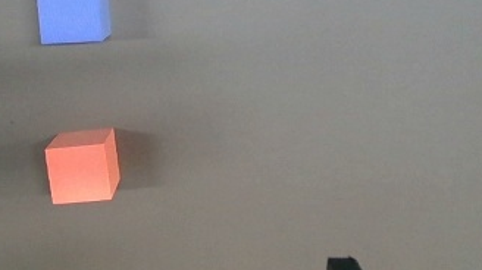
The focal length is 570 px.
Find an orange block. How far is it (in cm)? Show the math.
Position in the image: (81, 156)
Edge pixels: (79, 131), (86, 201)
Size in pixels = √((86 − 79)² + (201 − 131)²) = 70 px
Real size ≈ 7.6 cm
Distance = focal length × real size ÷ size in pixels = 570 × 7.6 ÷ 70 = 61.9 cm
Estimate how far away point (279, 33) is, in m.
0.615
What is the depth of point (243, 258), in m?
0.664
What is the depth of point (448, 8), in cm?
60.7
